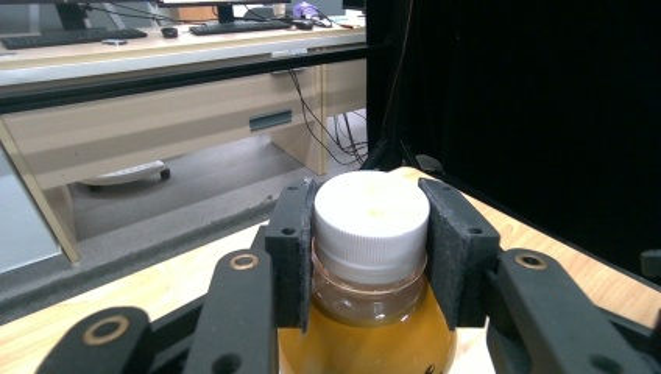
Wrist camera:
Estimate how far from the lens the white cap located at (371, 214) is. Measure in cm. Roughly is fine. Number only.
8
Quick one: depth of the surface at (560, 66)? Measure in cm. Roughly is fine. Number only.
113
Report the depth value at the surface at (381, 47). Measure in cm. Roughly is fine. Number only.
134
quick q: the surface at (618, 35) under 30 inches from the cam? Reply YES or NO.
NO.
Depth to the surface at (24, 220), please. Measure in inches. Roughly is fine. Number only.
45
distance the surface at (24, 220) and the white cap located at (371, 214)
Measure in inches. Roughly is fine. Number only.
59
